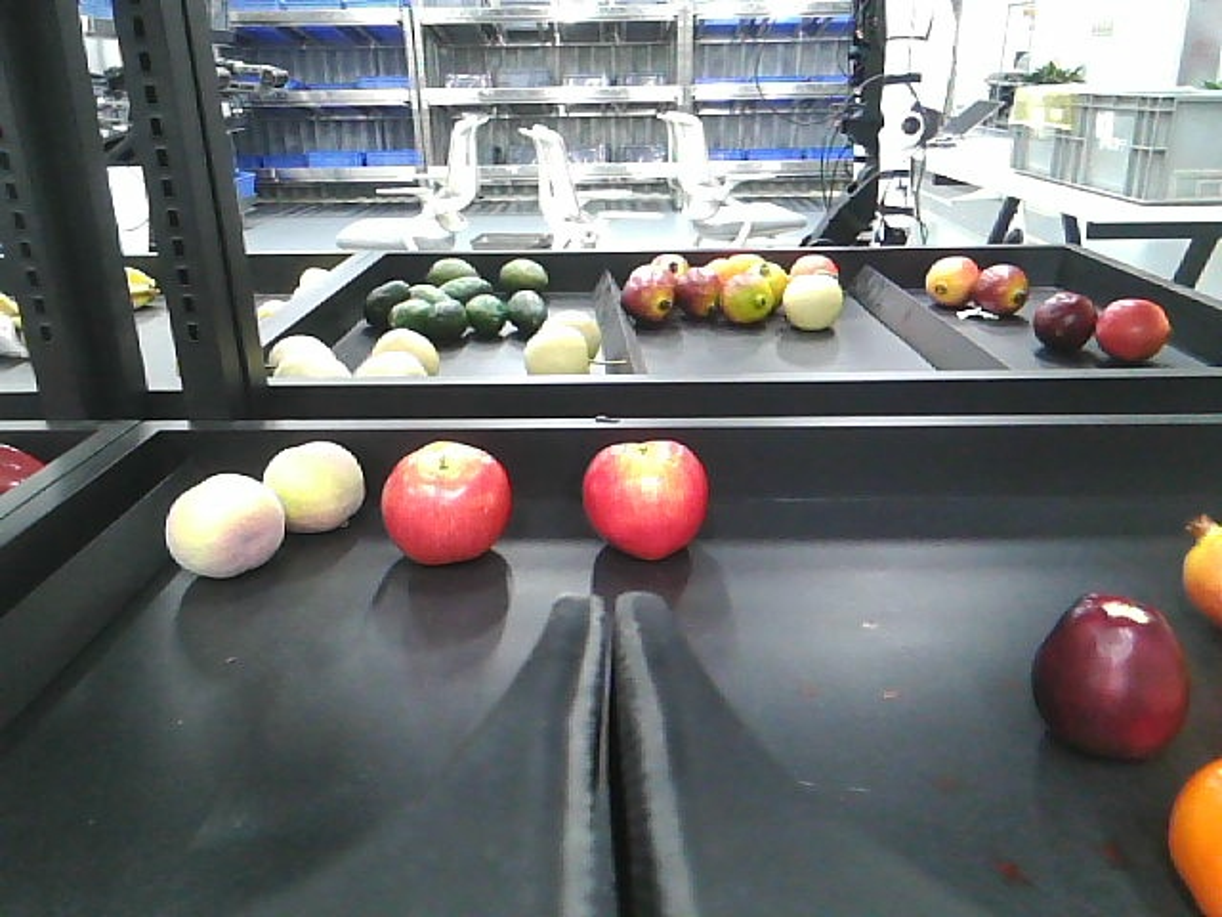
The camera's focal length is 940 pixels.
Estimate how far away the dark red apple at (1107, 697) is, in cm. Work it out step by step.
True span: about 8.4 cm
Edge pixels: (1093, 754), (1132, 600)
Span in the image = sqrt((1132 - 1093)^2 + (754 - 600)^2) = 159 px
Distance = focal length * true span / span in the image = 940 * 8.4 / 159 = 49.7 cm
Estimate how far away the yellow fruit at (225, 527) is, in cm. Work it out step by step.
True span: about 7.2 cm
Edge pixels: (203, 482), (246, 569)
Span in the image = sqrt((246 - 203)^2 + (569 - 482)^2) = 97 px
Distance = focal length * true span / span in the image = 940 * 7.2 / 97 = 69.8 cm
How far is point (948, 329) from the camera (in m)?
1.17
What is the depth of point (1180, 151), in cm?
193.9
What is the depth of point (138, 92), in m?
0.75
